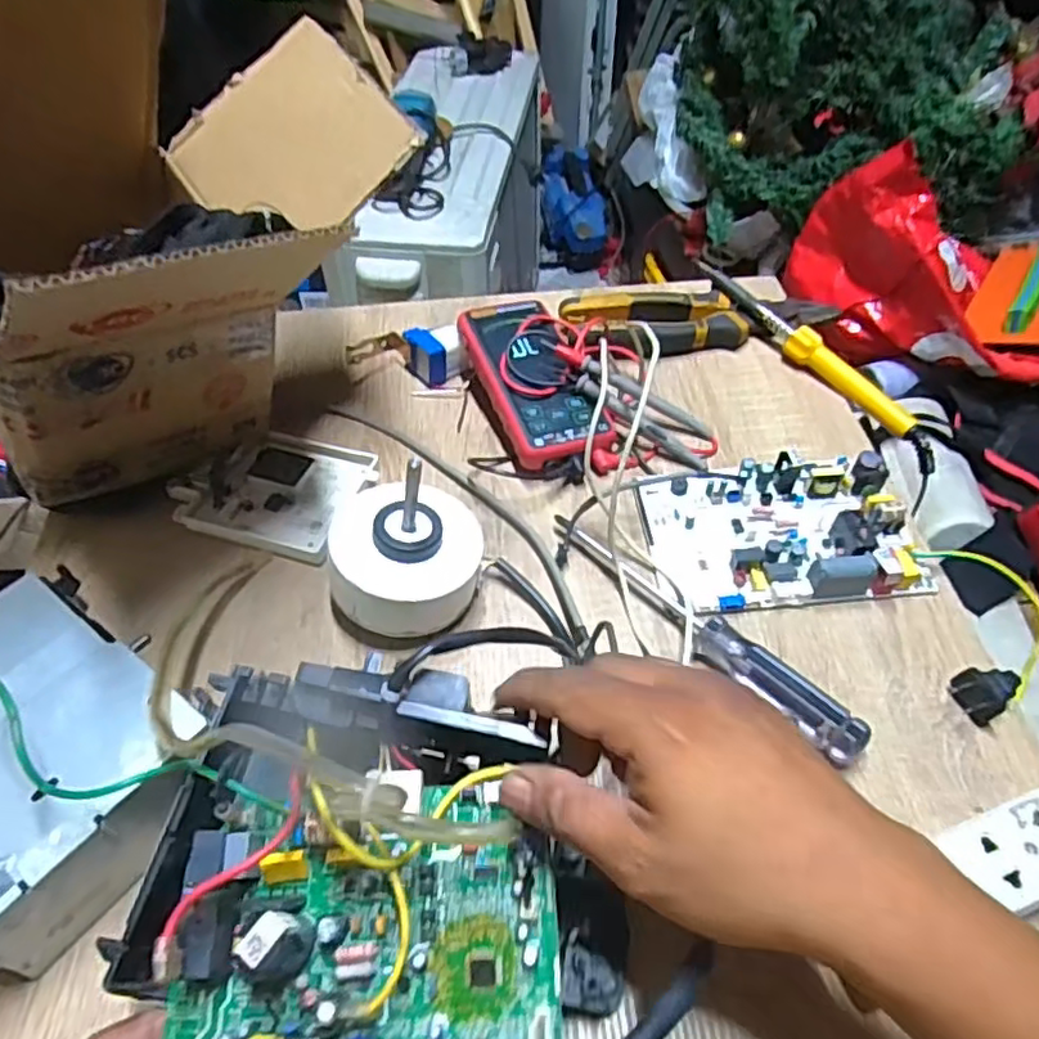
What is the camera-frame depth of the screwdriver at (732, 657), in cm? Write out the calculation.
Edges: (556, 519), (864, 752)
Physical span parallel to the image plane ≈ 23.3 cm
Apparent span = √((864 − 556)² + (752 − 519)²) = 386 px
Focal length ≈ 750 px
Distance = focal length × physical span ÷ apparent span = 750 × 23.3 ÷ 386 = 45.3 cm
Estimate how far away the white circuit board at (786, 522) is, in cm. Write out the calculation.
Edges: (645, 542), (907, 517)
Physical span parallel to the image plane ≈ 17.3 cm
Apparent span = √((907 − 645)² + (542 − 517)²) = 263 px
Distance = focal length × physical span ÷ apparent span = 750 × 17.3 ÷ 263 = 49.3 cm
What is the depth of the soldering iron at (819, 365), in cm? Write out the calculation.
Edges: (699, 259), (933, 456)
Physical span parallel to the image plane ≈ 24.8 cm
Apparent span = √((933 − 699)² + (456 − 259)²) = 306 px
Distance = focal length × physical span ÷ apparent span = 750 × 24.8 ÷ 306 = 60.8 cm
